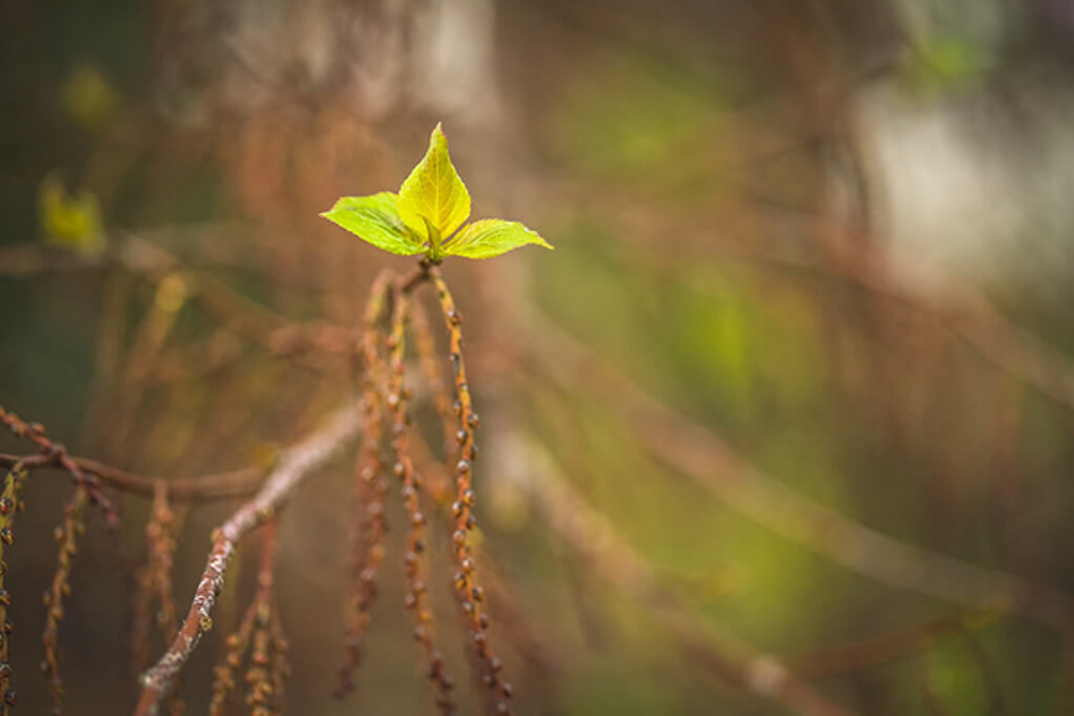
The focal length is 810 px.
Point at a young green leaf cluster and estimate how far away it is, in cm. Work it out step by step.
Location: (430, 215)
Edges: (337, 201), (550, 246)
Apparent size = √((550 - 337)² + (246 - 201)²) = 218 px
True size ≈ 4.7 cm
Distance from the camera = focal length · true size / apparent size = 810 · 4.7 / 218 = 17.5 cm
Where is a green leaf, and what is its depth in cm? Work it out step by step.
Location: (434, 192)
Edges: (430, 238), (439, 126)
Apparent size = √((439 - 430)² + (238 - 126)²) = 112 px
True size ≈ 2.3 cm
Distance from the camera = focal length · true size / apparent size = 810 · 2.3 / 112 = 16.6 cm
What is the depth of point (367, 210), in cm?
18.0
